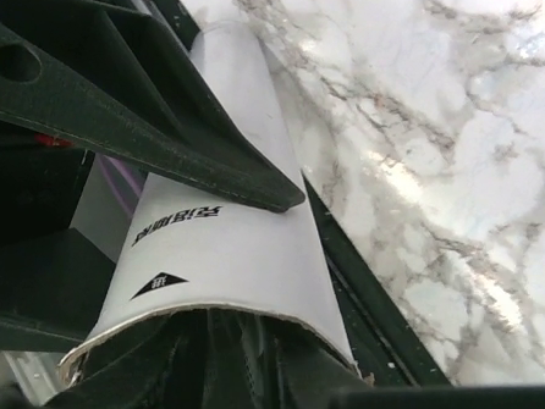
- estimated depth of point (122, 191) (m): 0.560
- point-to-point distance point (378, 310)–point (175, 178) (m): 0.346
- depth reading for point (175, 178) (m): 0.125
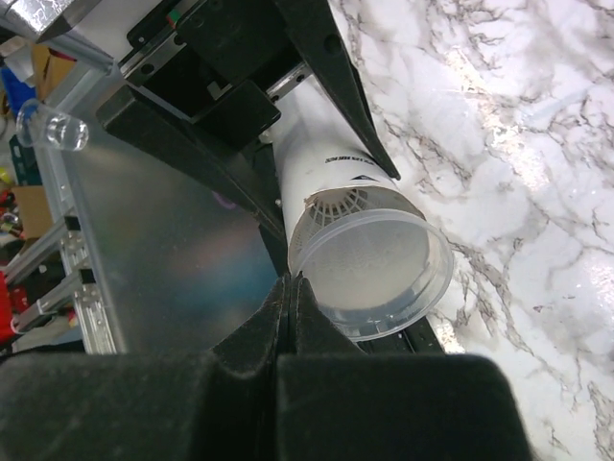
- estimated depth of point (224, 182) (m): 0.197
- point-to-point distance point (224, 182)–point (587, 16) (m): 0.414
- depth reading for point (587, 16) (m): 0.374
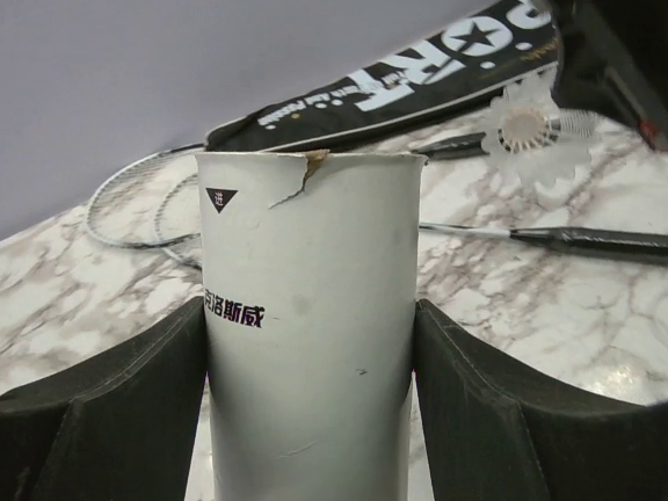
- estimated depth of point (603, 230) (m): 0.431
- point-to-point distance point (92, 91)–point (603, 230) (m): 0.627
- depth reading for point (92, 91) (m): 0.592
